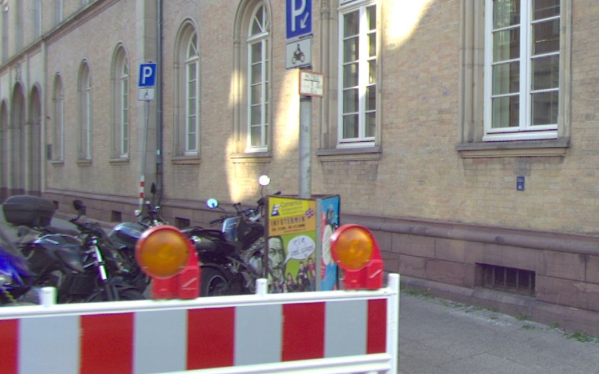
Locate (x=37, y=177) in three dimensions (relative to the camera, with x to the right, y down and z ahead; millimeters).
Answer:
(-9629, -363, 26828)

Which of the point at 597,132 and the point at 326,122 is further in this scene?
the point at 326,122

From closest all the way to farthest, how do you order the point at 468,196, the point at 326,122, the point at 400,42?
the point at 468,196 < the point at 400,42 < the point at 326,122

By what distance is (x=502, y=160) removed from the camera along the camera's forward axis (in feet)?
22.6

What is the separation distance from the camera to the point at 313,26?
568cm

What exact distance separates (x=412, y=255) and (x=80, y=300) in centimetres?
381

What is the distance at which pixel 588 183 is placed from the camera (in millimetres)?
5944

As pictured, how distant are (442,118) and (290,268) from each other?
3046mm

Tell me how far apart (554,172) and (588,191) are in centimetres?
44

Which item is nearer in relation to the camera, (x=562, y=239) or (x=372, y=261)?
(x=562, y=239)

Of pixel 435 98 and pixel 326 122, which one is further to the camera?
pixel 326 122

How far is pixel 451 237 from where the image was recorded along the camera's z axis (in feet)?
24.5

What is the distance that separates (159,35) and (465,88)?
9847mm

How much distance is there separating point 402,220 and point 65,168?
1622cm

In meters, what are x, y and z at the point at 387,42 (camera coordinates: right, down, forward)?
(1.17, -1.82, 8.61)

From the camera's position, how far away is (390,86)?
8.52 m

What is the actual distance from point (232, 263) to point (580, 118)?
11.6 ft

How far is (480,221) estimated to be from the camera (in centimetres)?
720

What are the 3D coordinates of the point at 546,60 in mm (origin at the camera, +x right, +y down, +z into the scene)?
(3002, -1496, 7717)

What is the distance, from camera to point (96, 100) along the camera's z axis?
1909 cm

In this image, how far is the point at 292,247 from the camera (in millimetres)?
5651

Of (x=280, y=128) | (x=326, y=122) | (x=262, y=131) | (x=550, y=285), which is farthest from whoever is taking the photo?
(x=262, y=131)

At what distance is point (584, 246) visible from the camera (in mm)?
5910
